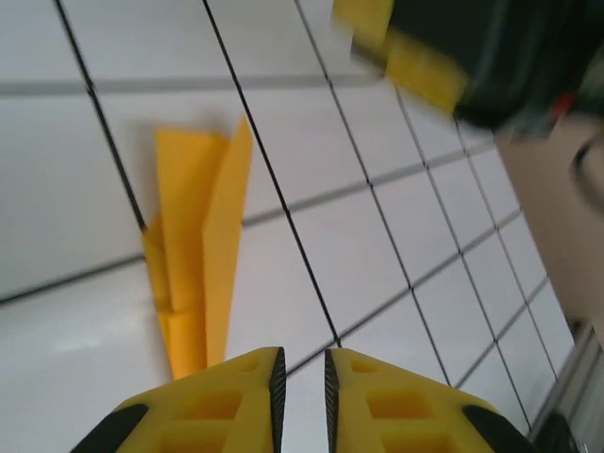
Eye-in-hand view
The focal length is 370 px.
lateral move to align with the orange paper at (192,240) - 0.067 meters left
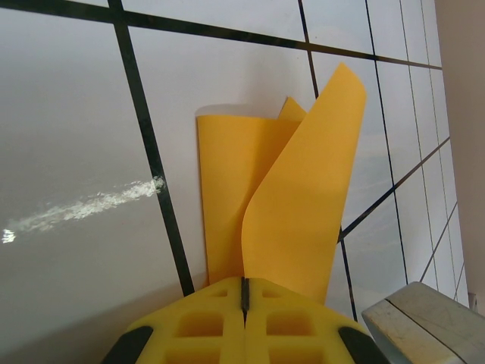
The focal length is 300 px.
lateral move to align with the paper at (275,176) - 0.010 meters right
